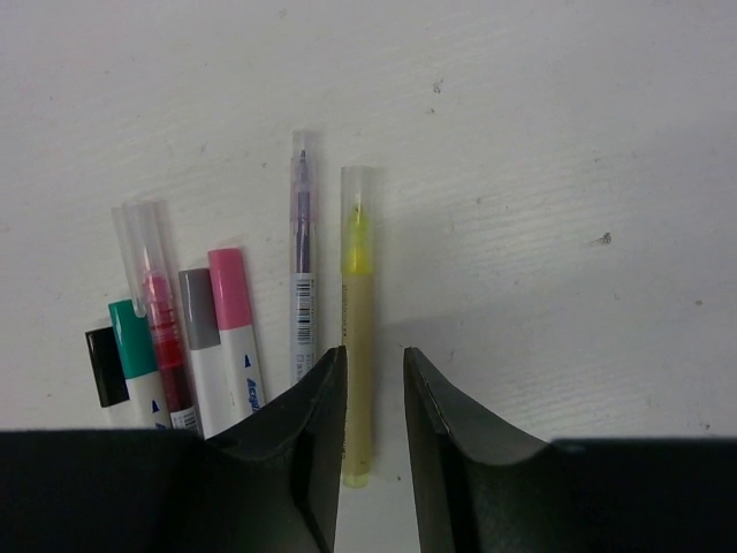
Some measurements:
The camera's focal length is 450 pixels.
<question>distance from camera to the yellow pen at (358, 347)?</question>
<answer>171mm.</answer>
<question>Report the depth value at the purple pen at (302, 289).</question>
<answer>174mm.</answer>
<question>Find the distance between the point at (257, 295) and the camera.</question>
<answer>177mm.</answer>
